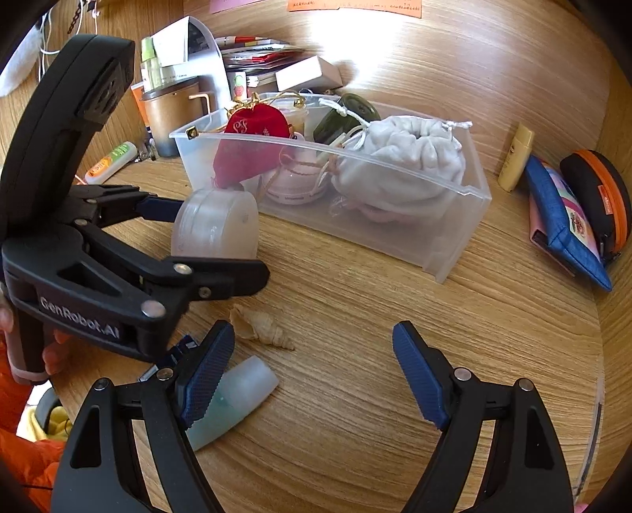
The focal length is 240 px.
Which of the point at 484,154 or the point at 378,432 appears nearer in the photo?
the point at 378,432

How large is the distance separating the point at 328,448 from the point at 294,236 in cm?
14.9

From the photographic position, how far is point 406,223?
14.5 centimetres

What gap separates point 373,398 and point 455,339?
0.218 ft

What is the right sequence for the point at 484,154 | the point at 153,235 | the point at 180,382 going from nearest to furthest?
1. the point at 180,382
2. the point at 153,235
3. the point at 484,154

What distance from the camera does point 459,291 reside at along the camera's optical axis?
0.155 meters

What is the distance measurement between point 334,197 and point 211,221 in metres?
0.083

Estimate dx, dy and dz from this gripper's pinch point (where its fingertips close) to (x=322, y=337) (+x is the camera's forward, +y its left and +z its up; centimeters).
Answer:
(0.7, -0.5, -0.7)

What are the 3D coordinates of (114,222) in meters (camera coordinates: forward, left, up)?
(0.117, 0.127, 0.026)

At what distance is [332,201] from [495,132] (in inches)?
11.94

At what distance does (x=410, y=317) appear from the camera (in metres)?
0.143

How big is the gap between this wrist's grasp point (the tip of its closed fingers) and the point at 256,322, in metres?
0.033

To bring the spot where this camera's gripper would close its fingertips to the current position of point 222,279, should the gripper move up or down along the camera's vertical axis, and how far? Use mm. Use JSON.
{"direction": "up", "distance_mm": 29}

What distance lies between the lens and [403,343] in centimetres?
9.8

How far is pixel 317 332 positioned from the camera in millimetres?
139

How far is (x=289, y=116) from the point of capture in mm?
206

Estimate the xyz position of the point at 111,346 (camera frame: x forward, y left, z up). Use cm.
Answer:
(6.2, 7.2, -3.0)

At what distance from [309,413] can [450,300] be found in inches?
4.67

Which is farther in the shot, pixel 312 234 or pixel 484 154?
pixel 484 154

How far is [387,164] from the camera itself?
0.120m

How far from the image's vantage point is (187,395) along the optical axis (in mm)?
61

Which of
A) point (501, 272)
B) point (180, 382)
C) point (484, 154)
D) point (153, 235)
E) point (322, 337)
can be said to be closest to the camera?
point (180, 382)

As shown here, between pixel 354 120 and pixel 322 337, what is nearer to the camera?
pixel 322 337

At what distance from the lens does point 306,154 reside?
0.458 feet

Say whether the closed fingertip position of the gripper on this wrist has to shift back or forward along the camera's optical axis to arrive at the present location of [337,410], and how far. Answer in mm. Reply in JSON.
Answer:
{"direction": "back", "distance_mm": 20}

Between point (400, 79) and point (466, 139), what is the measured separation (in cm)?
18.3

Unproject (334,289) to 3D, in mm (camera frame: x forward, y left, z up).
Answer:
(158, -15, -17)
